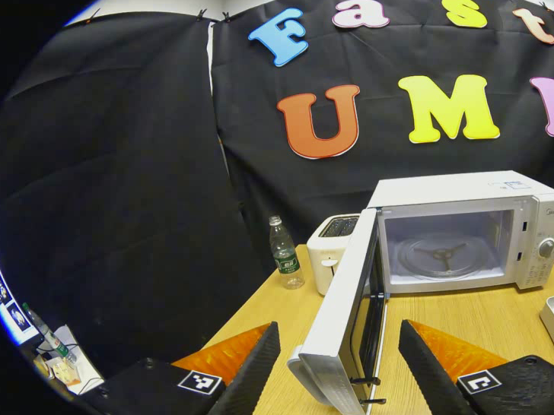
Which of pixel column 427, row 394 and pixel column 356, row 69 is at the front, depth-wise? Answer: Pixel column 427, row 394 is closer.
Distance from pixel column 427, row 394 to pixel column 228, row 268? Answer: Somewhere around 0.932 meters.
Distance of pixel column 450, row 380 relative to pixel column 356, row 69? Answer: Around 0.956 meters.
What is the depth value of pixel column 368, row 175? Answer: Roughly 0.801 meters from the viewpoint.
Give me the direct distance from pixel column 490, row 82 to pixel column 310, row 272. Answer: About 0.994 meters apart.
What is the distance between the camera and pixel column 228, row 268? Answer: It's about 0.941 meters away.
What's the distance to pixel column 490, row 82 from the camera position? Answer: Its depth is about 0.506 meters.
